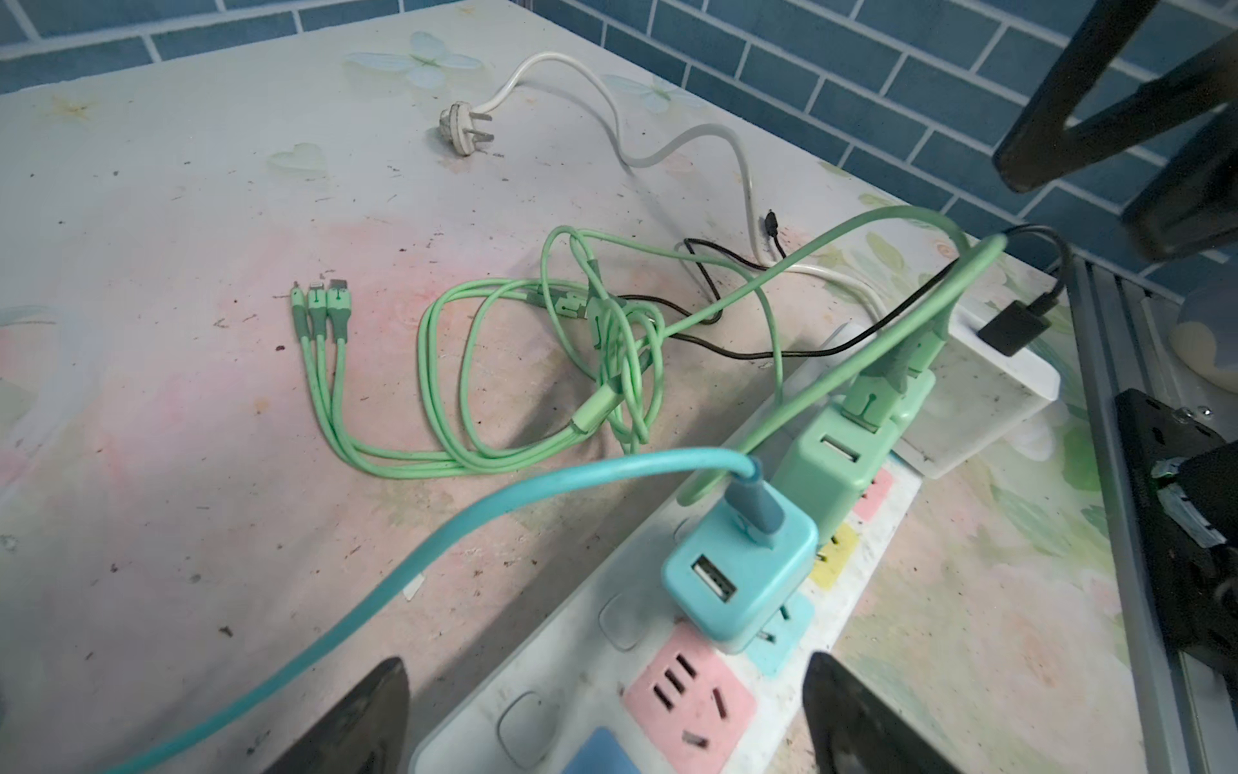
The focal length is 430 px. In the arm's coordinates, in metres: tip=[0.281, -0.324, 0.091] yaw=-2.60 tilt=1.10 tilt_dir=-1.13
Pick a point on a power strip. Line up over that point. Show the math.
Power strip: pixel (552, 713)
Where the gripper would land: (567, 701)
Gap right in the picture: about -0.004 m
Gap up in the picture: about -0.003 m
Picture right, in the arm's axes = (cos(yaw), sin(yaw)) = (cos(-2.60), sin(-2.60)) = (-0.857, -0.516)
Picture up, in the arm's axes = (-sin(yaw), cos(yaw)) = (0.516, -0.857)
Move = gap right * picture right + gap up * picture up = -0.004 * (-0.857, -0.516) + (-0.003) * (0.516, -0.857) = (0.002, 0.005) m
Target = tip + move = (0.281, -0.324) + (0.002, 0.005) = (0.283, -0.319) m
Distance to move = sqrt(0.002^2 + 0.005^2) = 0.005 m
Lined up before the move (within 0.02 m)? 0.005 < 0.02, so yes
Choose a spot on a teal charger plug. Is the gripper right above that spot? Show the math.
Teal charger plug: pixel (741, 562)
Where the gripper would land: (567, 701)
Gap right in the picture: about 0.040 m
Gap up in the picture: about 0.025 m
Picture right, in the arm's axes = (cos(yaw), sin(yaw)) = (cos(-2.60), sin(-2.60)) = (-0.857, -0.516)
Picture up, in the arm's axes = (-sin(yaw), cos(yaw)) = (0.516, -0.857)
Move = gap right * picture right + gap up * picture up = 0.040 * (-0.857, -0.516) + 0.025 * (0.516, -0.857) = (-0.021, -0.042) m
Target = tip + move = (0.281, -0.324) + (-0.021, -0.042) = (0.260, -0.366) m
Distance to move = sqrt((-0.021)^2 + (-0.042)^2) = 0.047 m
Lined up (within 0.02 m)? 0.047 >= 0.02, so no
